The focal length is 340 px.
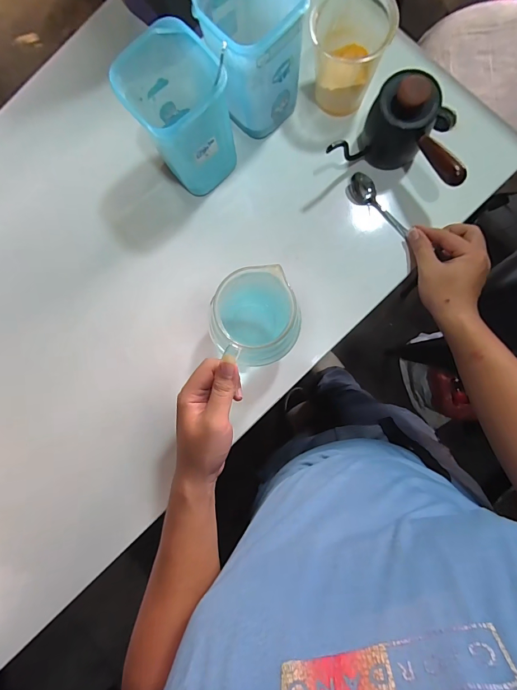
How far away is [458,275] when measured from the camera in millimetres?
390

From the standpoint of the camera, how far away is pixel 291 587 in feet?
0.73

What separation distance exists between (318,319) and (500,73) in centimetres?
60.7

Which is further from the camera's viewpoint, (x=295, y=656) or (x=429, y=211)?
(x=429, y=211)

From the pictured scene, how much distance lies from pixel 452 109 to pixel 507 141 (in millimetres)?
82

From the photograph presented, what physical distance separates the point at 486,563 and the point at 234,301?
31.8 cm

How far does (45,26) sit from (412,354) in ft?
7.10

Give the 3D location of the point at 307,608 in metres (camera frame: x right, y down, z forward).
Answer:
(0.029, 0.157, 0.204)

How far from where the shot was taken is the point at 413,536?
0.23 metres

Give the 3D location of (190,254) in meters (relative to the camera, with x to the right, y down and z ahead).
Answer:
(-0.098, -0.130, 0.492)

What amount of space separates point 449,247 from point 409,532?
327 mm

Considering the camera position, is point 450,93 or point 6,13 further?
point 6,13

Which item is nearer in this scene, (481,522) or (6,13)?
(481,522)

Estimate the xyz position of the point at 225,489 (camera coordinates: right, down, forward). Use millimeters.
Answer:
(-57, 246, 583)

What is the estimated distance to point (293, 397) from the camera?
1.36 metres

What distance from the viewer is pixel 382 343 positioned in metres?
1.35

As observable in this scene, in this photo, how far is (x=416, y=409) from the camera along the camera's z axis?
4.330 feet

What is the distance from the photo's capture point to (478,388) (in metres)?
0.38

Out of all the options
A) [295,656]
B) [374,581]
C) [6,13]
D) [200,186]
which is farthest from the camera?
[6,13]

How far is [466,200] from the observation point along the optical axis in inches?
18.10

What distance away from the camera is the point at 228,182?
1.564 feet

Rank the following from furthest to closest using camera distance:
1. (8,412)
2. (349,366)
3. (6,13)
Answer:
(6,13) → (349,366) → (8,412)

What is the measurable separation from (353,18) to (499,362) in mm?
444
